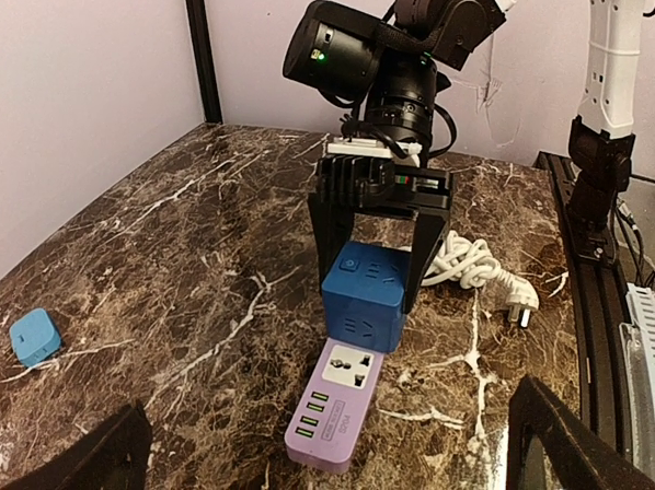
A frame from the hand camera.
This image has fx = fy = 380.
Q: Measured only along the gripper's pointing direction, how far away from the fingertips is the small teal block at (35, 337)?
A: 18.7 centimeters
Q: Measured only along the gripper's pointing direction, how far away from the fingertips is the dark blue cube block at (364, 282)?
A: 16.3 centimeters
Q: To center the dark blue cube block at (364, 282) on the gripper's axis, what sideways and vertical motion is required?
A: right 4.5 centimeters / down 5.5 centimeters
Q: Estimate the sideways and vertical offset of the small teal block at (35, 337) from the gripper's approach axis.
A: left 28.4 centimeters / down 15.3 centimeters
